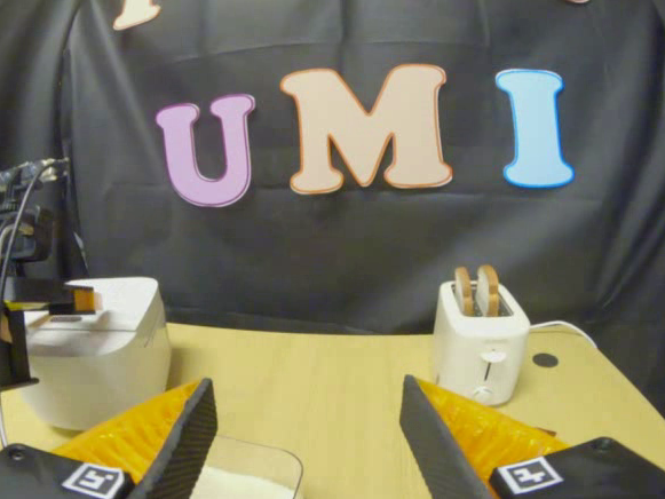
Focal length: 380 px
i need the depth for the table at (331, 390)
23.2 inches.

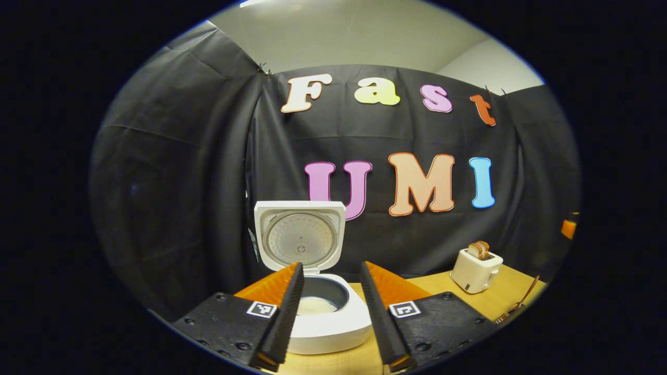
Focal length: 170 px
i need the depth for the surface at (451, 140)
26.3 inches.

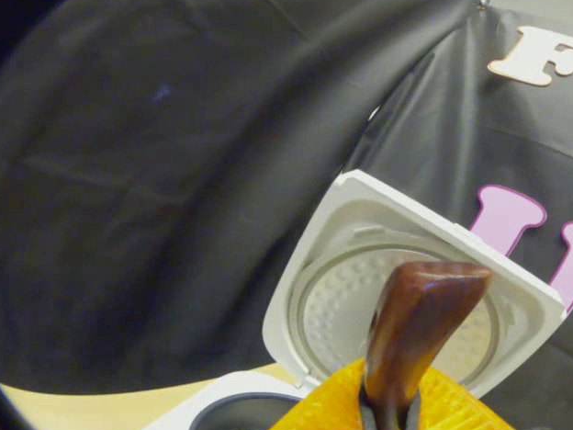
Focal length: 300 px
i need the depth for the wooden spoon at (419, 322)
2.7 inches.

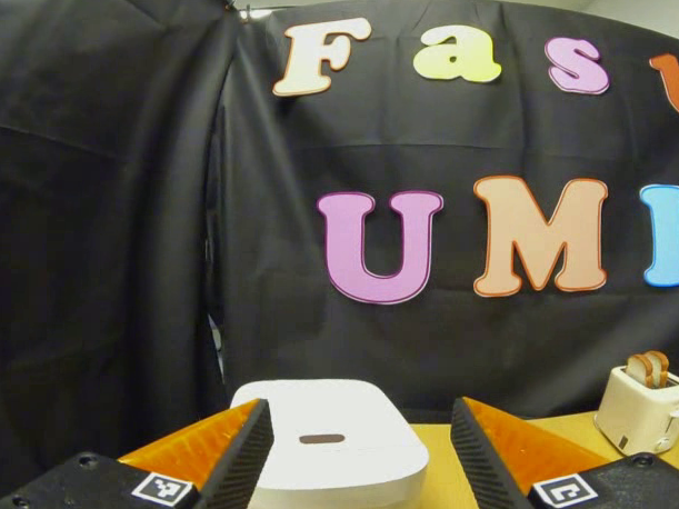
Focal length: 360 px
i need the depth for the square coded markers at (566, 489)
2.2 inches.

